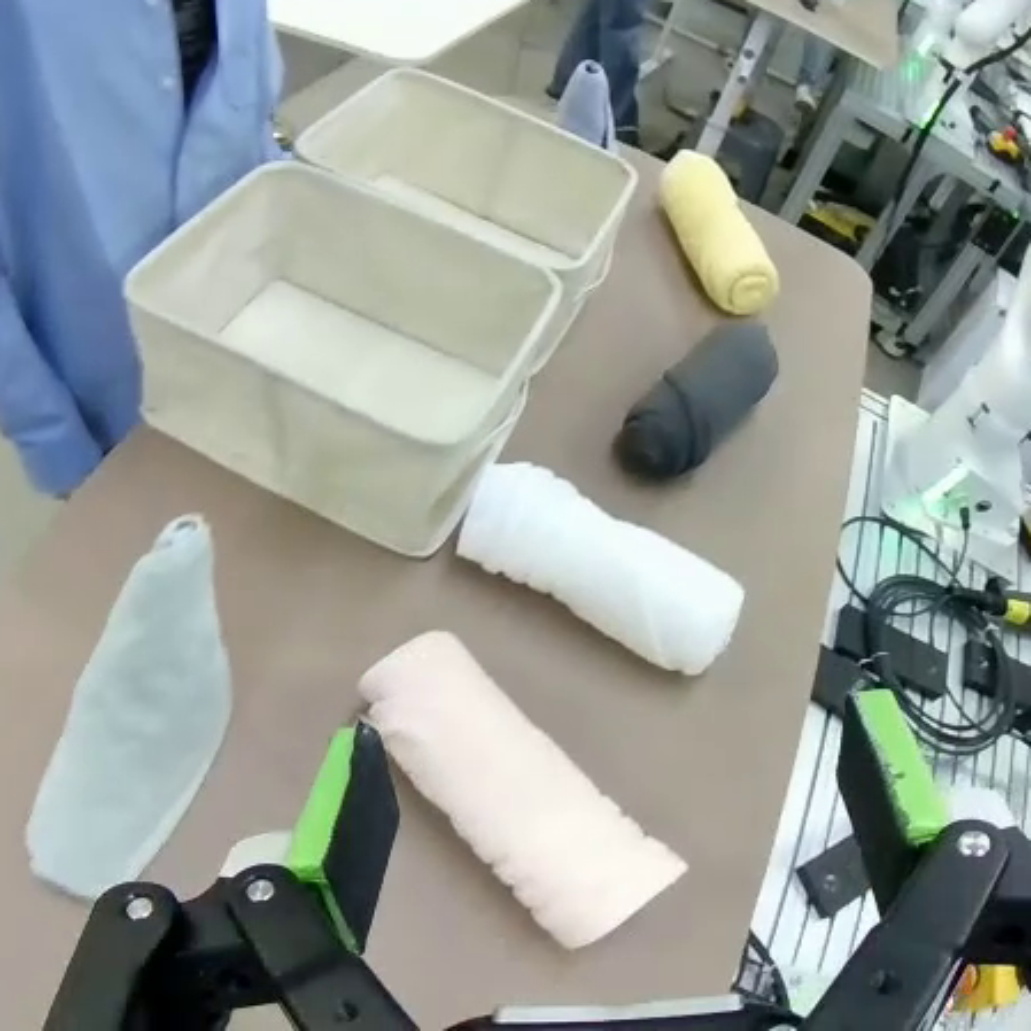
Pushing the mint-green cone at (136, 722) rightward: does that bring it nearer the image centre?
yes
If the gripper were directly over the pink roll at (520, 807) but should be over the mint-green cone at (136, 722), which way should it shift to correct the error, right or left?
left
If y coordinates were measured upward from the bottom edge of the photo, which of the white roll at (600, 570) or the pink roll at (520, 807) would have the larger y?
the white roll
